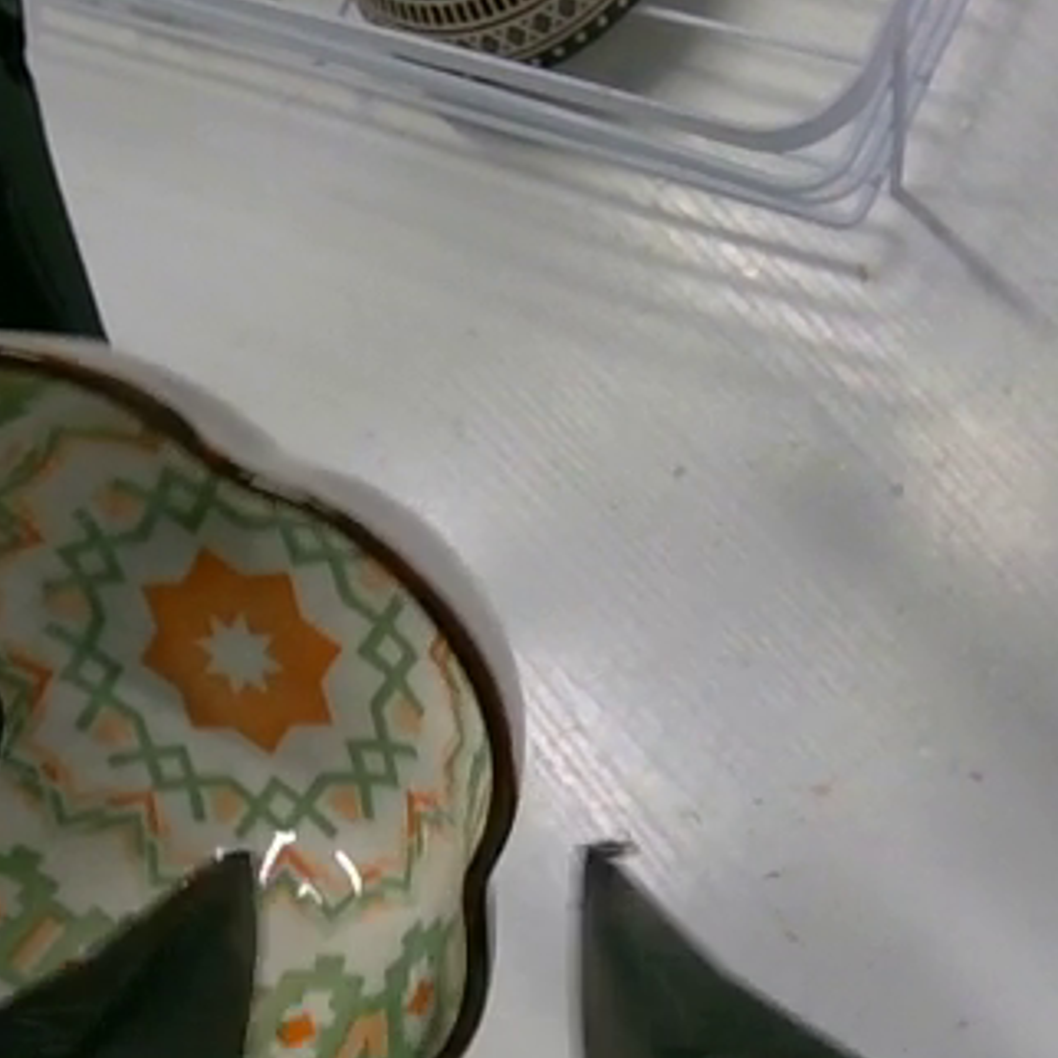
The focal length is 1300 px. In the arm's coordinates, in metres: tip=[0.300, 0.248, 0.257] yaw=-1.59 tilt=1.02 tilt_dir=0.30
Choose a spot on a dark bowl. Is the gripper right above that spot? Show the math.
Dark bowl: at (517, 1)
Going straight down, the gripper lands at: (839, 845)
Error right in the picture ≈ -0.074 m
Error up in the picture ≈ 0.238 m
Picture right, in the arm's axes = (cos(yaw), sin(yaw)) = (cos(-1.59), sin(-1.59)) = (-0.019, -1.000)
Picture up, in the arm's axes = (-sin(yaw), cos(yaw)) = (1.000, -0.019)
Move = error right · picture right + error up · picture up = -0.074 · (-0.019, -1.000) + 0.238 · (1.000, -0.019) = (0.239, 0.069) m
Target = tip + move = (0.300, 0.248) + (0.239, 0.069) = (0.539, 0.317) m
Length of the move = √(0.239² + 0.069²) = 0.249 m
Lined up (within 0.02 m)? 0.249 ≥ 0.02, so no
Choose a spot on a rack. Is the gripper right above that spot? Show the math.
Rack: at (767, 73)
Going straight down, the gripper lands at: (839, 845)
Error right in the picture ≈ -0.015 m
Error up in the picture ≈ 0.229 m
Picture right, in the arm's axes = (cos(yaw), sin(yaw)) = (cos(-1.59), sin(-1.59)) = (-0.019, -1.000)
Picture up, in the arm's axes = (-sin(yaw), cos(yaw)) = (1.000, -0.019)
Move = error right · picture right + error up · picture up = -0.015 · (-0.019, -1.000) + 0.229 · (1.000, -0.019) = (0.229, 0.011) m
Target = tip + move = (0.300, 0.248) + (0.229, 0.011) = (0.529, 0.259) m
Length of the move = √(0.229² + 0.011²) = 0.229 m
Lined up (within 0.02 m)? 0.229 ≥ 0.02, so no
